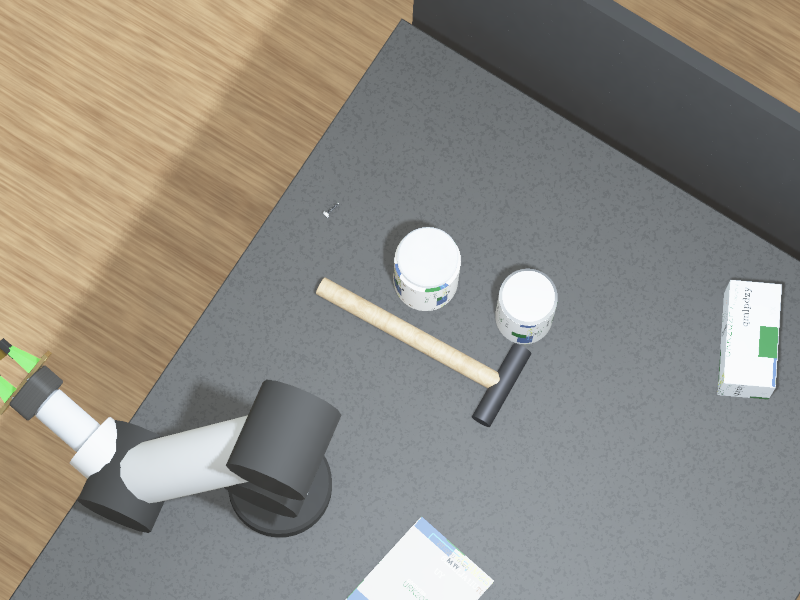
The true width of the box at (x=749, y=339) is seven centimetres.
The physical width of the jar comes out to eight centimetres.
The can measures seven centimetres across.
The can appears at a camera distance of three hundred ninety-two centimetres.
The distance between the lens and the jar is three hundred ninety-two centimetres.
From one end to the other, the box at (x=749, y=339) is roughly fifteen centimetres.
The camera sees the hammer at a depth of four hundred centimetres.
